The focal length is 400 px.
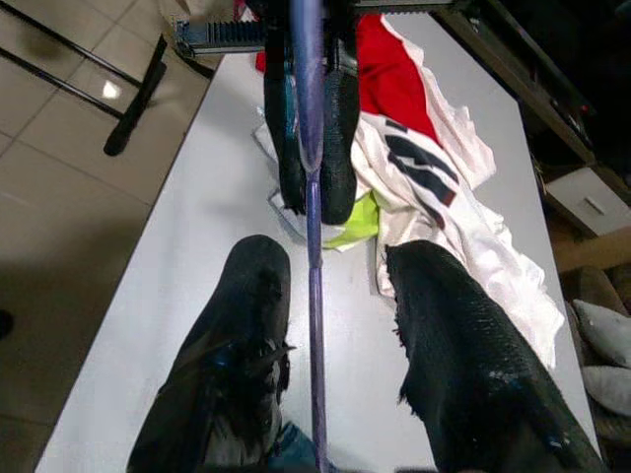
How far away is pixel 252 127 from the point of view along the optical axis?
0.405m

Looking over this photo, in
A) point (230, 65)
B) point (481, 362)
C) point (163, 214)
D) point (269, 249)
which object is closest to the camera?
point (481, 362)

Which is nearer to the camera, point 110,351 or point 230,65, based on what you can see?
point 110,351

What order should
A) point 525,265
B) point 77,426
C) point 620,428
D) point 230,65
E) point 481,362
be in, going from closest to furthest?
point 481,362, point 77,426, point 230,65, point 525,265, point 620,428

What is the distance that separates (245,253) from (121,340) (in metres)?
0.209

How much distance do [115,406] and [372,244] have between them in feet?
0.948

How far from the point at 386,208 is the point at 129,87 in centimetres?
102.6

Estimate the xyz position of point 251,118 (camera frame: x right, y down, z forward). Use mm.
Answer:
(-64, -118, 408)

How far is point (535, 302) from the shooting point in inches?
21.89

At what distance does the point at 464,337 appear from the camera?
6.5cm

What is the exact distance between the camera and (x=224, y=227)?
339 mm

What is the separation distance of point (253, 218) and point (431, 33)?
660 mm

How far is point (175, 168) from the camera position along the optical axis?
0.334 m

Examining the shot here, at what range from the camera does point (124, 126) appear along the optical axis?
1045 millimetres

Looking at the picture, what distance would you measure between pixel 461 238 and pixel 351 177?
0.368 m

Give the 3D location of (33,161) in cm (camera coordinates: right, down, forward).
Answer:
(-65.0, -16.6, 91.1)

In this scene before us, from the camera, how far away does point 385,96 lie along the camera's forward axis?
1.730 ft

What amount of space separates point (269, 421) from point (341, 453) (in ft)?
0.945

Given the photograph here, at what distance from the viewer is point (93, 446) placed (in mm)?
228

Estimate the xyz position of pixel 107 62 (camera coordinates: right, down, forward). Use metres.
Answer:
(-0.597, -0.494, 1.140)

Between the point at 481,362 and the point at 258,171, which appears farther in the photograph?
the point at 258,171

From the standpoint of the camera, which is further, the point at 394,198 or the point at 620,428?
the point at 620,428

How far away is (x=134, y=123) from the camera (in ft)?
3.566
